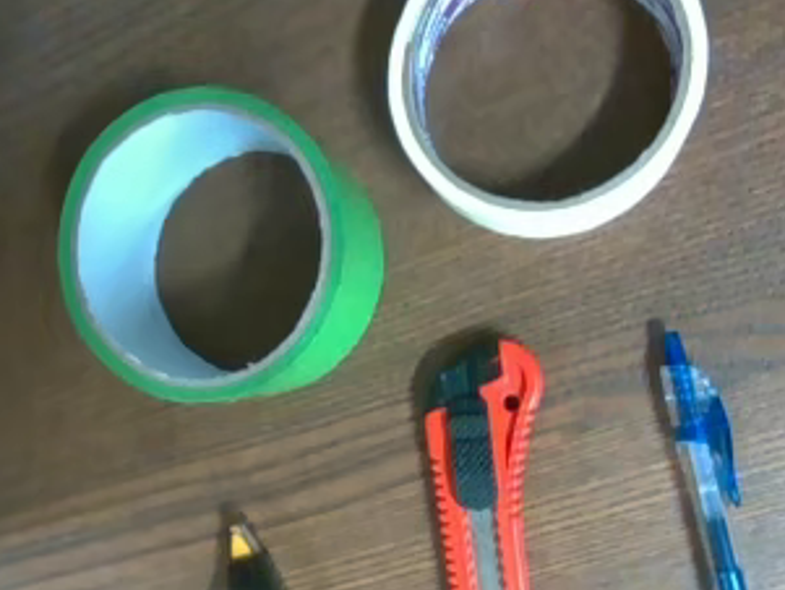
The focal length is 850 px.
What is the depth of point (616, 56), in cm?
26.1
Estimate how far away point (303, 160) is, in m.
0.234
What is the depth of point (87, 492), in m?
0.310
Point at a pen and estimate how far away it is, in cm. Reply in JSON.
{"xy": [689, 392], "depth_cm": 25.4}
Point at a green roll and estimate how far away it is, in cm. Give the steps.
Pixel: (191, 126)
Opposite edges: (107, 362), (319, 150)
Span in the image = √((319 - 107)² + (362 - 150)²) = 300 px
Physical span ≈ 8.7 cm
Distance = focal length × physical span / span in the image = 850 × 8.7 / 300 = 24.6 cm
